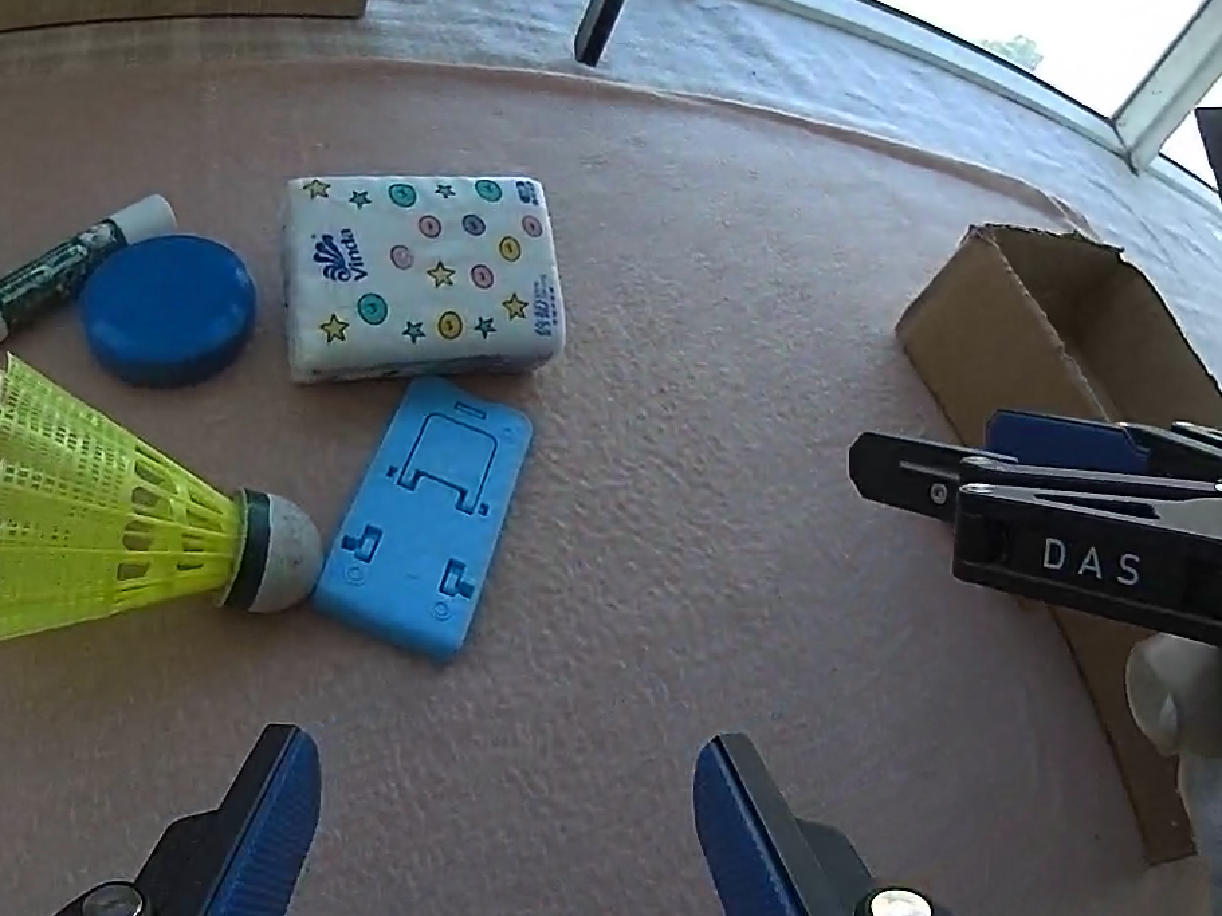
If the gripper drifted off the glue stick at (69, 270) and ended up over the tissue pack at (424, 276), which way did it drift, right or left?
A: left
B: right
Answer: B
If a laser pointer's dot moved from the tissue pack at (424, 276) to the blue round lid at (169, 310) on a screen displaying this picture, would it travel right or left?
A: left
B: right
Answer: A
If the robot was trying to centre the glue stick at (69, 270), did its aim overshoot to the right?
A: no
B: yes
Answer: B
